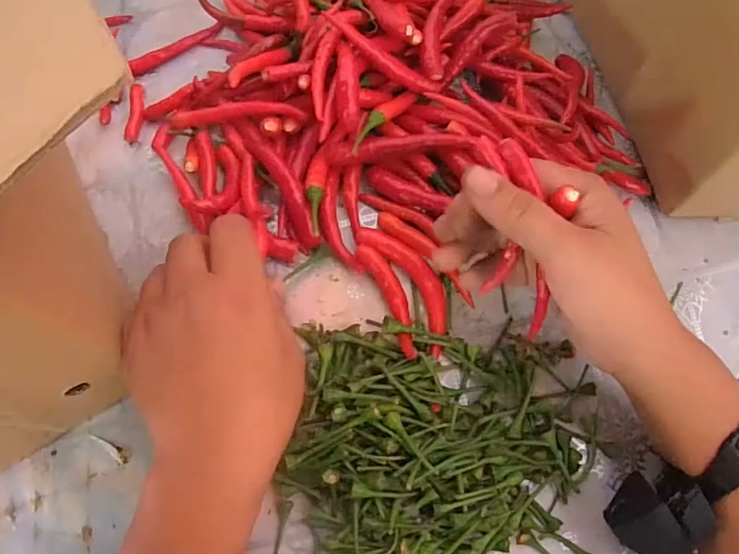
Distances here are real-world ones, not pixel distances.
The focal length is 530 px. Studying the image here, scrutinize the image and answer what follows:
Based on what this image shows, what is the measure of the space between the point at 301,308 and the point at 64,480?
18.2 centimetres

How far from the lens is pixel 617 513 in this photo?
223 mm

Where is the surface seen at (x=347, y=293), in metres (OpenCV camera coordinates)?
(-0.012, 0.009, 0.306)

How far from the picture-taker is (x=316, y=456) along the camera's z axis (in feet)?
0.862

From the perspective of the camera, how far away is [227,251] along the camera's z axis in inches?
9.38

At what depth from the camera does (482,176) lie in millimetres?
228

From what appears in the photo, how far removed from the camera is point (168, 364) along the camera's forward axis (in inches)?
8.69

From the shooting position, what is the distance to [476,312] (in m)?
0.303

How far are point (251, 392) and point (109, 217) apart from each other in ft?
0.611

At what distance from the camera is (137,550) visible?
20.1 cm

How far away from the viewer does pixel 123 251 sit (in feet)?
1.043

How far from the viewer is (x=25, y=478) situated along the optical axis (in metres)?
0.267

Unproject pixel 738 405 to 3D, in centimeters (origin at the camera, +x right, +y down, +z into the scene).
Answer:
(18.2, 5.3, 20.7)

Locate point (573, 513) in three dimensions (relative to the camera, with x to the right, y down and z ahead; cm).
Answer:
(11.9, 12.7, 26.2)
